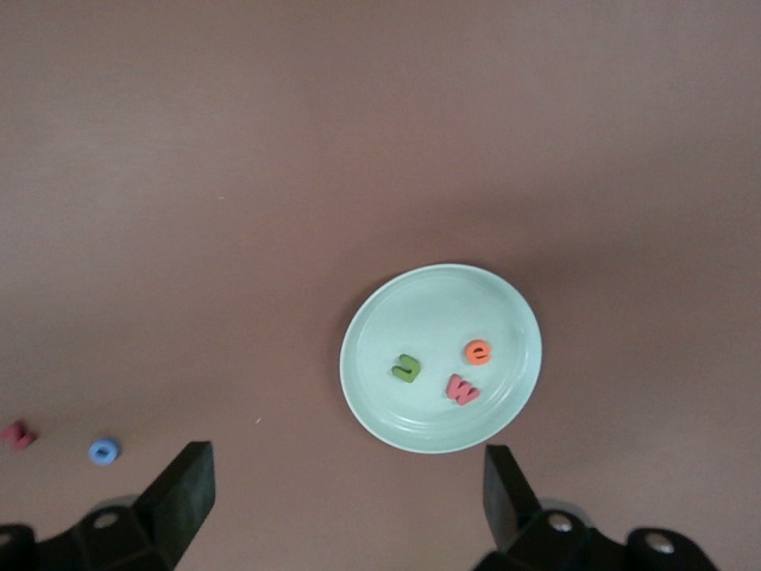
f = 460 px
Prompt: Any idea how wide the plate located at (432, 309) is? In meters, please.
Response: 0.195 m

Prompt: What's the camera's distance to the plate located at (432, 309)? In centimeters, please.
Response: 44.7 cm

